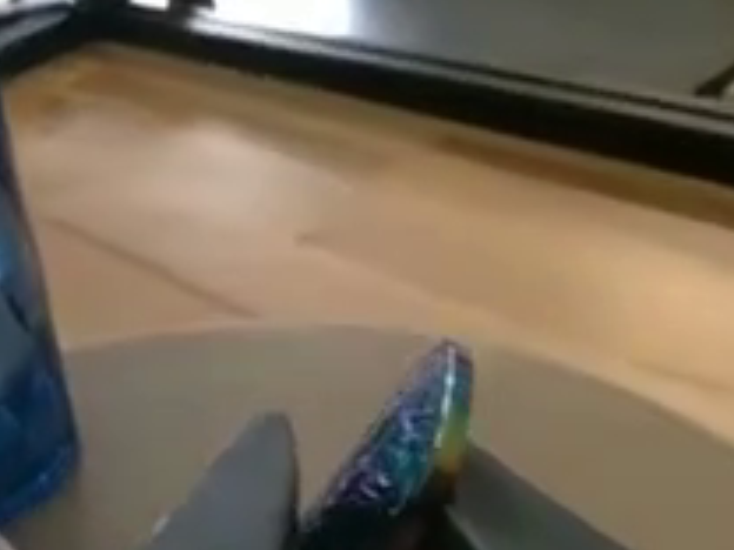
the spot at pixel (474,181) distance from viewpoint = 421 mm
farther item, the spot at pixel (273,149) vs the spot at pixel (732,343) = the spot at pixel (273,149)
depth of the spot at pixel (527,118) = 438 mm
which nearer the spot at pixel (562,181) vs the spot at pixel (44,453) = the spot at pixel (44,453)
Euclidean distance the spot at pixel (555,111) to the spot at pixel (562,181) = 34 mm
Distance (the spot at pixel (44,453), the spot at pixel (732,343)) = 187 mm
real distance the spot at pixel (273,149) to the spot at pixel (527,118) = 107 mm
